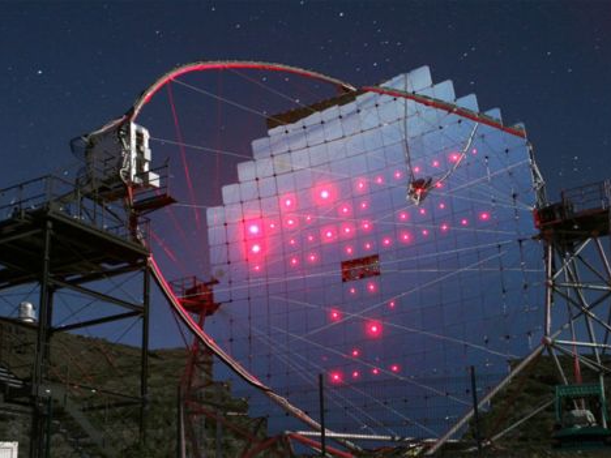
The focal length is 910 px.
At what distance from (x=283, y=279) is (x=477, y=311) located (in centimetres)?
817

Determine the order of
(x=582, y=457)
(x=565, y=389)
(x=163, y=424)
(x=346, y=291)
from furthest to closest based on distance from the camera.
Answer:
(x=163, y=424) → (x=346, y=291) → (x=565, y=389) → (x=582, y=457)

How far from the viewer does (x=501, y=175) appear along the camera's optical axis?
101ft

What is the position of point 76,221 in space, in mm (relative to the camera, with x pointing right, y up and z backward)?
(-7796, 267, -30758)

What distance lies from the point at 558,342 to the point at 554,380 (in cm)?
4150

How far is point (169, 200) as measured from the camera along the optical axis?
3471 cm

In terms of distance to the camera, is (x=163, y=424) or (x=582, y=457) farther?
(x=163, y=424)

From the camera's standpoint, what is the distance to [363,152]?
34.8 m

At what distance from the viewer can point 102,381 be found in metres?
76.7

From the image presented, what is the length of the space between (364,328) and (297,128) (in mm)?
9079

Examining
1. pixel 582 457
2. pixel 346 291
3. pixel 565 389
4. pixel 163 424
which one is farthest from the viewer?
pixel 163 424

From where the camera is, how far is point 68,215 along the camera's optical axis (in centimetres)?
3063

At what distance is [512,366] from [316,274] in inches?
322

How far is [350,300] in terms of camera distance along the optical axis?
3322 cm

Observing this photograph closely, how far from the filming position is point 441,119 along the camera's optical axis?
32.7m

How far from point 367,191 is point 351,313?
15.4 feet

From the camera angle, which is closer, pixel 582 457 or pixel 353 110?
pixel 582 457

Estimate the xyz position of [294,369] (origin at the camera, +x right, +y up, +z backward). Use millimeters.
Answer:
(-410, -5201, -33565)

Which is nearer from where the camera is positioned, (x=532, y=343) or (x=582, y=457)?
(x=582, y=457)

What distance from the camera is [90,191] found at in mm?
33318

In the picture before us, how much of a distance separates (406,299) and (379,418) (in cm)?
421

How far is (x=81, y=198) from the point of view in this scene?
32501 mm

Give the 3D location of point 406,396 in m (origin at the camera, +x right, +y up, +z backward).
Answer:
(3.38, -5.59, -30.53)
